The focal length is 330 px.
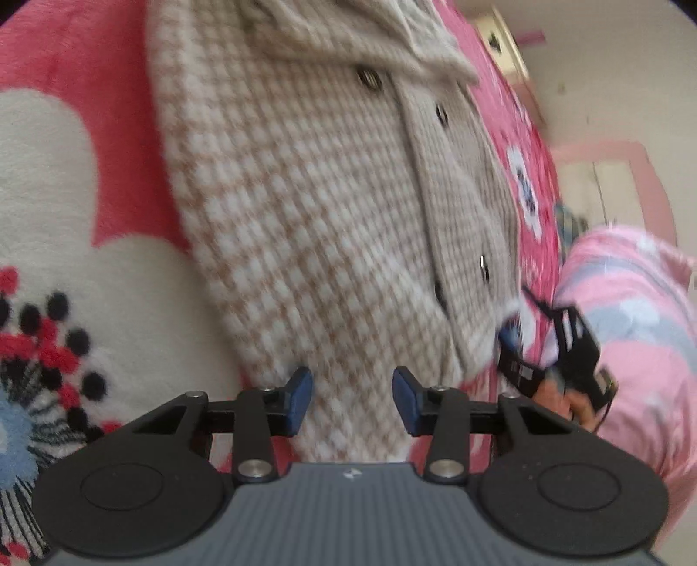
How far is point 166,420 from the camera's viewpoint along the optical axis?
0.260 feet

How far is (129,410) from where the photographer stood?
0.325 ft

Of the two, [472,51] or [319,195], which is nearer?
[319,195]

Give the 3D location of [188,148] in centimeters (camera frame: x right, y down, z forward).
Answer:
(-6.4, -6.0, 10.9)

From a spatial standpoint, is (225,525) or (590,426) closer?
(225,525)

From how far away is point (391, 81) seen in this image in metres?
0.228

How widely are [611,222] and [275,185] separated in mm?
1443

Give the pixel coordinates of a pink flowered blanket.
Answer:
(56, 174)

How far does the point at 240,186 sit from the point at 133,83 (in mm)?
78

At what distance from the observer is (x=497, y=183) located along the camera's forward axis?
0.387m

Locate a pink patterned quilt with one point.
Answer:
(631, 331)

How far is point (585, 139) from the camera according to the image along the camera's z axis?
1.160 meters

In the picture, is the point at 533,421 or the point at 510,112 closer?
the point at 533,421

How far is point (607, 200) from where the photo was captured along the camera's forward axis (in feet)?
3.374

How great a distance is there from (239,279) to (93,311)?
0.207ft

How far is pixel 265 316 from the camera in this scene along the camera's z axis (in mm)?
138

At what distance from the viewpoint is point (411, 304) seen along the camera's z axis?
0.649 feet

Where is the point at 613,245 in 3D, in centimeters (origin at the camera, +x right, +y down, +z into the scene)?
(80.7, -16.2, 75.3)

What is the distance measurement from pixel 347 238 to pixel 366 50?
0.147 meters
